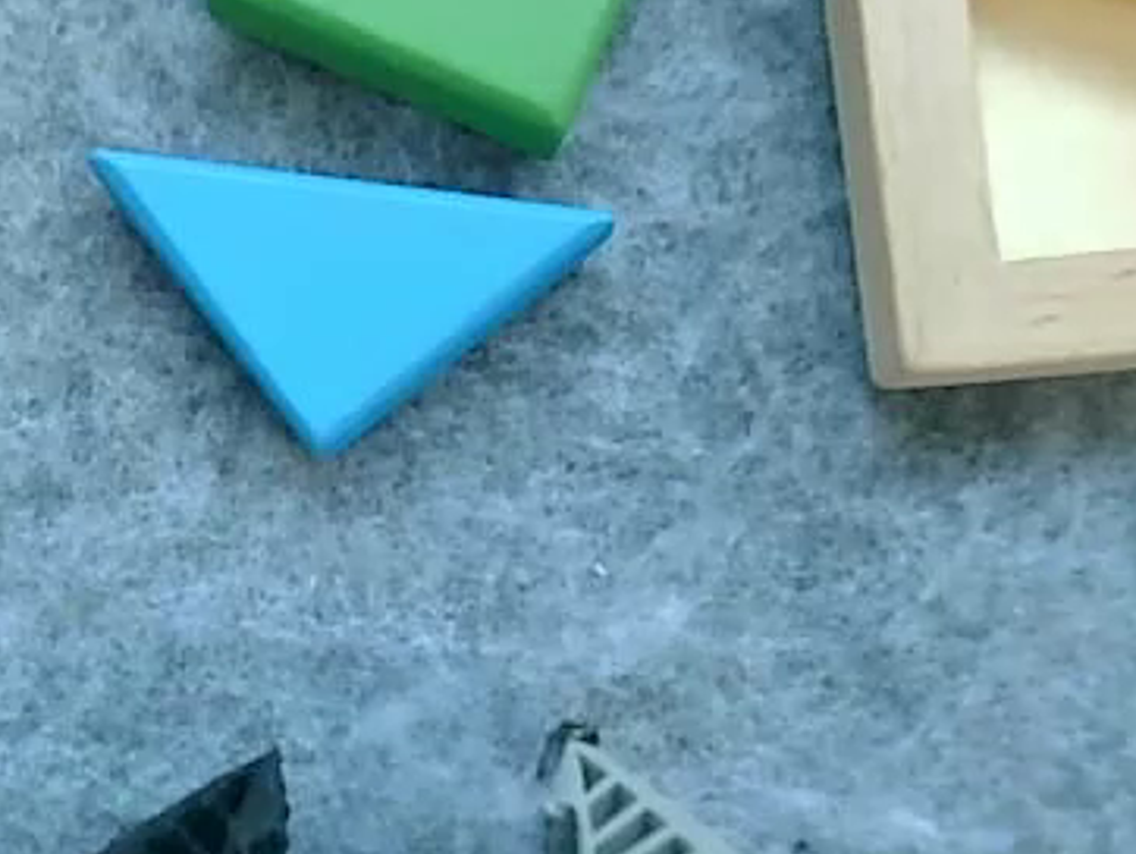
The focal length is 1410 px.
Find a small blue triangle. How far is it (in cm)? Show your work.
Pixel: (343, 290)
Endpoints: (319, 451), (353, 179)
Apparent span = sqrt((353 - 319)^2 + (451 - 179)^2) = 274 px
Physical span: about 2.4 cm
Distance = focal length * physical span / apparent span = 1410 * 2.4 / 274 = 12.4 cm
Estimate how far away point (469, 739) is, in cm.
12.7
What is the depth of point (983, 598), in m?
0.13
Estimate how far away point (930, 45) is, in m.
0.12
